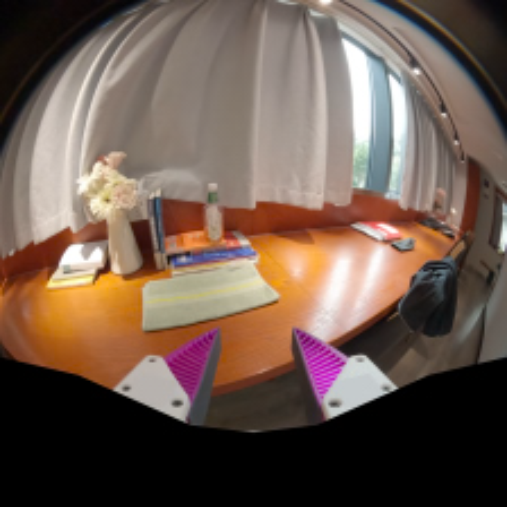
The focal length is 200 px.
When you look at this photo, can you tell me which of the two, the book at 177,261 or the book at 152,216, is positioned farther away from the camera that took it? the book at 177,261
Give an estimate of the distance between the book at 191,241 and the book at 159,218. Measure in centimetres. roughly 17.2 cm
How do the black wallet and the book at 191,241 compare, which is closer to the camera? the book
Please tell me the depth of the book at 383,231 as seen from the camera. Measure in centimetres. roughly 96.8 cm
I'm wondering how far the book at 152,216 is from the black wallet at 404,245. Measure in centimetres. roughly 118.2 cm
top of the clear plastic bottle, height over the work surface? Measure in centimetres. roughly 24.6 cm
